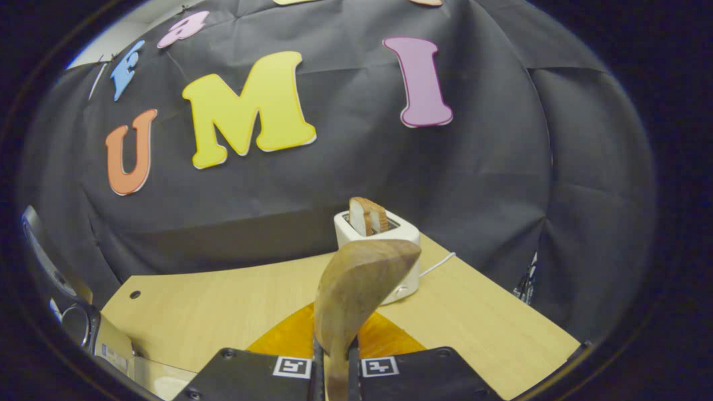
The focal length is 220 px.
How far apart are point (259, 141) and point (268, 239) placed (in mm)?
298

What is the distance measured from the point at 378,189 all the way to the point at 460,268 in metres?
0.316

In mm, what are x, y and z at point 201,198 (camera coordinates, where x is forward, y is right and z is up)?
(485, -411, 18)

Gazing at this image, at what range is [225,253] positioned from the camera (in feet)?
1.788

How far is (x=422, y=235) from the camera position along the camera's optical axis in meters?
0.674

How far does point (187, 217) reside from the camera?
48.5 centimetres

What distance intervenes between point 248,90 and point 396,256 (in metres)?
0.580

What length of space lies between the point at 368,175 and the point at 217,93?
1.565ft

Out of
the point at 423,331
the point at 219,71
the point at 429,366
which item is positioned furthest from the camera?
the point at 219,71

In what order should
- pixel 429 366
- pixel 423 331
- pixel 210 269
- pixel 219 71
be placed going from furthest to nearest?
pixel 210 269
pixel 219 71
pixel 423 331
pixel 429 366

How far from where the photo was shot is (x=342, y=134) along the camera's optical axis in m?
0.521

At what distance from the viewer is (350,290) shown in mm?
75

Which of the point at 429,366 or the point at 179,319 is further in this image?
the point at 179,319

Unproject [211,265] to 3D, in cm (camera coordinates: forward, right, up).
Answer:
(54.7, -44.6, -21.9)

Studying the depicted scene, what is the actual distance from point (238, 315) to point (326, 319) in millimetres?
430

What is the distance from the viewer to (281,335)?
8.4cm

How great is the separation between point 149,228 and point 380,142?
2.438 feet

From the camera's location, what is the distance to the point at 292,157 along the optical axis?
515 millimetres

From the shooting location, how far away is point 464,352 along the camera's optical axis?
0.237 m

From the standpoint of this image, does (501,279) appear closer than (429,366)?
No

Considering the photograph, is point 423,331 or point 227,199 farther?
point 227,199

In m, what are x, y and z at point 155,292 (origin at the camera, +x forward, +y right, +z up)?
(0.393, -0.600, -0.299)

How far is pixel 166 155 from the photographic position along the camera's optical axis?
429 mm
